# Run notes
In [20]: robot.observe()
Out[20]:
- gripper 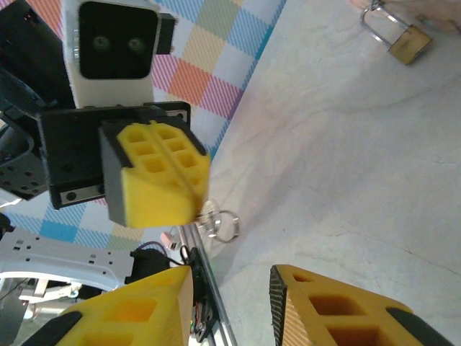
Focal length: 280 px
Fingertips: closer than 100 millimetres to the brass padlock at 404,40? no
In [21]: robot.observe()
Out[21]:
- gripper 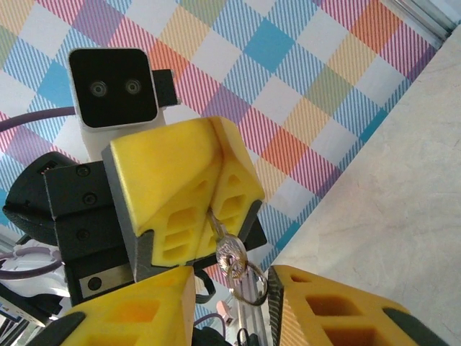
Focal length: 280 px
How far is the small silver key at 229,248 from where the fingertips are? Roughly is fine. About 11 millimetres from the small silver key at 229,248.
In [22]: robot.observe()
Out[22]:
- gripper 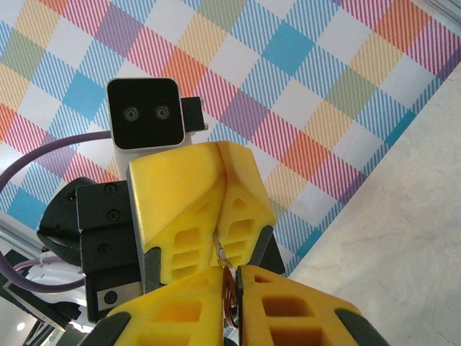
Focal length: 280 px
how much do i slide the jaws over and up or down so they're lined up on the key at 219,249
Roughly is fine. 4 millimetres to the left and 3 millimetres up to line up with the key at 219,249.
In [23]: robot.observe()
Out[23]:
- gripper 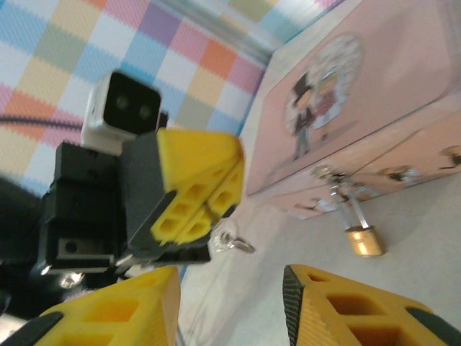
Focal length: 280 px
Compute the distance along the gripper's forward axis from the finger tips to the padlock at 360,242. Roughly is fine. It's 136 millimetres.
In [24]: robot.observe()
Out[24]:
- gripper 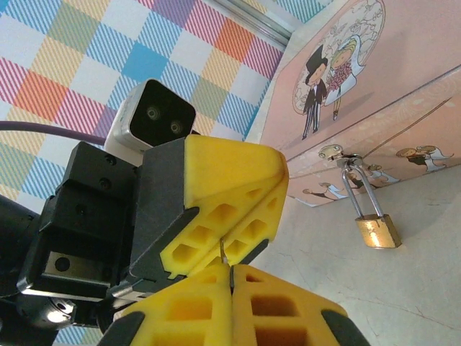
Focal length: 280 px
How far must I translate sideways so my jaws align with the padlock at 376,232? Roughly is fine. It's 118 millimetres to the right.
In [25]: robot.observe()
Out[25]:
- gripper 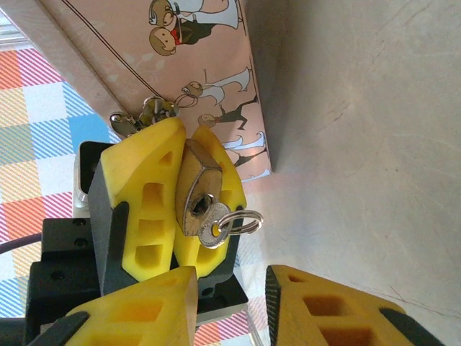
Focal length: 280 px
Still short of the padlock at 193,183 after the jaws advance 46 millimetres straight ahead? no
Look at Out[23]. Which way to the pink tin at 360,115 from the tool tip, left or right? Right, as far as I can tell.
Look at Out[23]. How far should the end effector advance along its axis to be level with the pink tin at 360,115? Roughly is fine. Roughly 154 millimetres.
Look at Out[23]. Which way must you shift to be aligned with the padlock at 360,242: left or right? Going by the photo, right.
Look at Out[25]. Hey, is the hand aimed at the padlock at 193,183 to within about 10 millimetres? no
